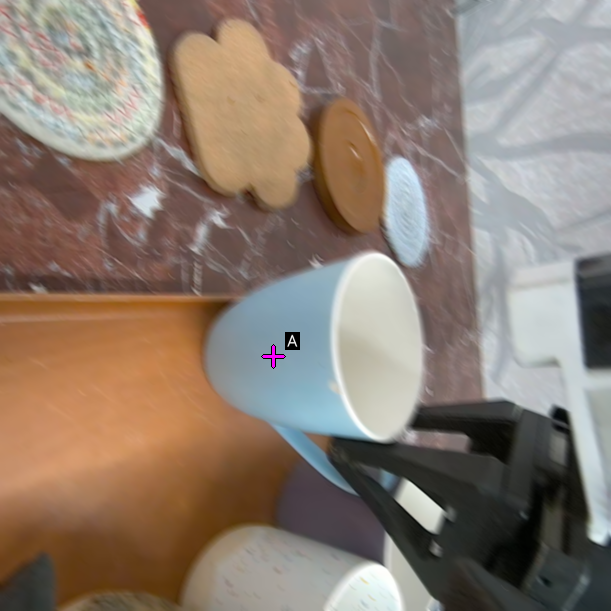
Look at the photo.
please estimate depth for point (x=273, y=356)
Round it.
It's roughly 19 centimeters from the lens.
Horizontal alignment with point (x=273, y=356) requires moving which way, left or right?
right
